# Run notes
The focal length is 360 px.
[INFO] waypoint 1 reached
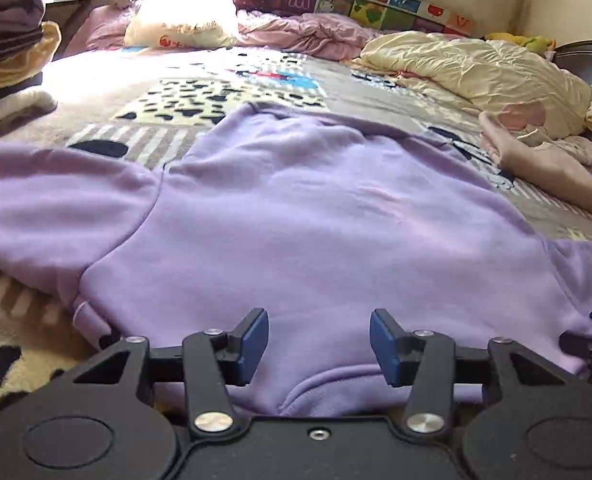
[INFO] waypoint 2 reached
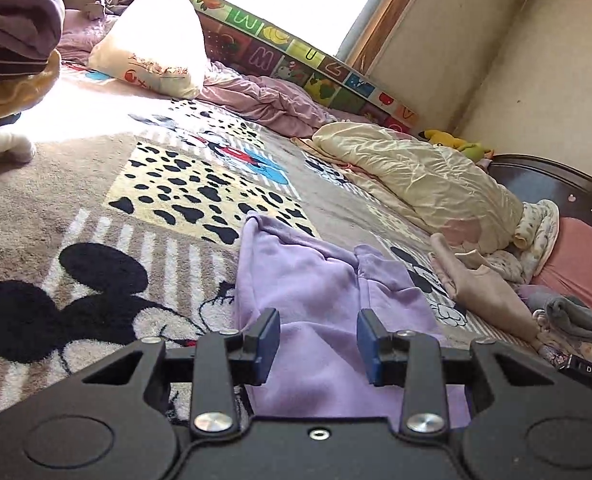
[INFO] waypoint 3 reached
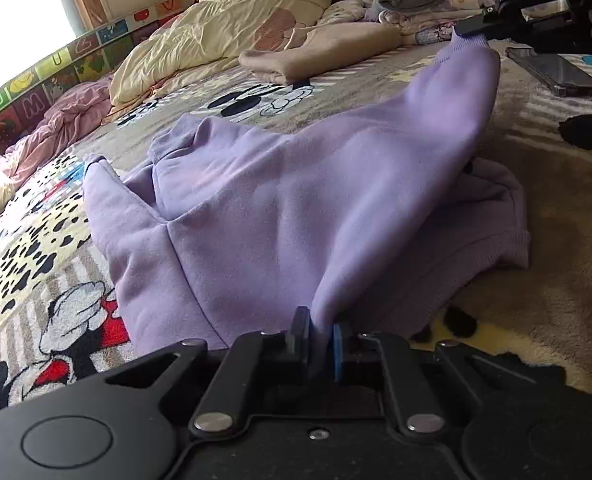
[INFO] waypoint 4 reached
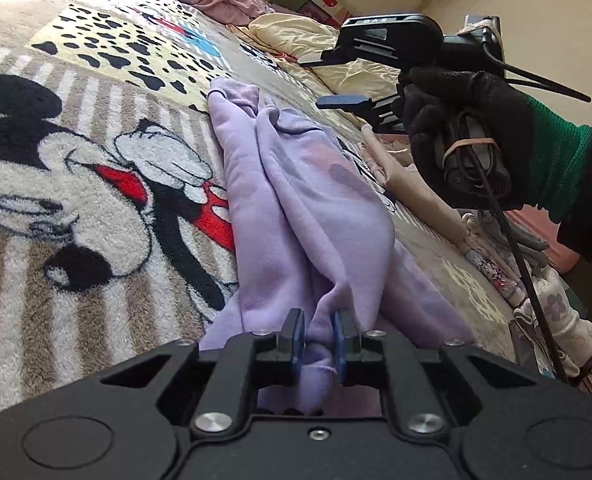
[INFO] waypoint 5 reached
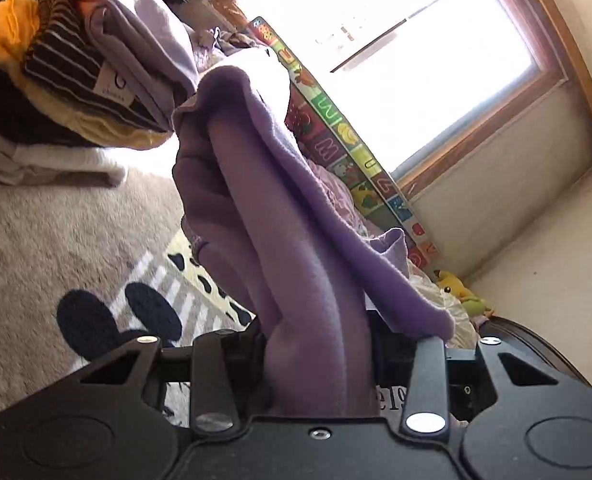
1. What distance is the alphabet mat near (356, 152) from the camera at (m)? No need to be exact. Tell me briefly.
About 1.78 metres from the camera.
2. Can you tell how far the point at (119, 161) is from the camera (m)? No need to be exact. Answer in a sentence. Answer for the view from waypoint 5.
I'd estimate 0.41 metres.
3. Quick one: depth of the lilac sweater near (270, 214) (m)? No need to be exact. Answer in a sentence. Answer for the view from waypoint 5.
The lilac sweater near (270, 214) sits about 0.11 metres away.
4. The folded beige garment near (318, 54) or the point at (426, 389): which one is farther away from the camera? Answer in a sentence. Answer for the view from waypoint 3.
The folded beige garment near (318, 54), it's more distant.
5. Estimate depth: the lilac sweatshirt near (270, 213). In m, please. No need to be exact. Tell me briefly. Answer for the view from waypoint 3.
0.20 metres, roughly.
